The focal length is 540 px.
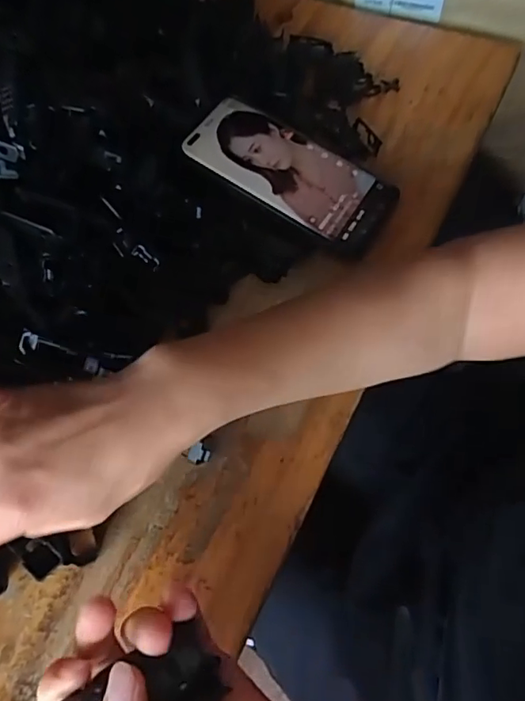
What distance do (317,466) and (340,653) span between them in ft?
0.598

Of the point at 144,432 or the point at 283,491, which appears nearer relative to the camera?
the point at 144,432

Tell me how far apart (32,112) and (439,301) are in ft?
0.866

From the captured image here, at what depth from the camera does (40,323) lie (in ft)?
1.090

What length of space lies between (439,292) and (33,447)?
0.217 m

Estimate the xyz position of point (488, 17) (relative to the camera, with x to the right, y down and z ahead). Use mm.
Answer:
(222, -330, 553)

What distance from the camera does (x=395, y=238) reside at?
0.411m

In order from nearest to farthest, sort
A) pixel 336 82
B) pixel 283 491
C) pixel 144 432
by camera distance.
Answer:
pixel 144 432, pixel 283 491, pixel 336 82

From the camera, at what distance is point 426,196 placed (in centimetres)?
44.1

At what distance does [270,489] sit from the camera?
0.326 m

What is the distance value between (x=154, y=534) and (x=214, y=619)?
0.193 feet

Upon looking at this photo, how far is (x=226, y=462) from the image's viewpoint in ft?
1.096

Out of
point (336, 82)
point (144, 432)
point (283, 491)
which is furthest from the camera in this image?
point (336, 82)

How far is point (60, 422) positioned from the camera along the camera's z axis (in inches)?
9.22

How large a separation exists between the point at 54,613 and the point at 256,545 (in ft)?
0.393

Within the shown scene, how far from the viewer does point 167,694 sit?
217 millimetres

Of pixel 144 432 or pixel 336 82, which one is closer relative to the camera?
pixel 144 432

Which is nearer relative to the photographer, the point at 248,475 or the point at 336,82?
the point at 248,475

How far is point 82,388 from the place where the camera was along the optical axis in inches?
9.89

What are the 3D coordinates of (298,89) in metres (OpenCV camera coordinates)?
(0.030, -0.231, 0.486)

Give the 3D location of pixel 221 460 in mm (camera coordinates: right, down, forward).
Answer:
(-27, 70, 334)

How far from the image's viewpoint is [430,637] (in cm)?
37.5

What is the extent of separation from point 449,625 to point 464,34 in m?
0.527
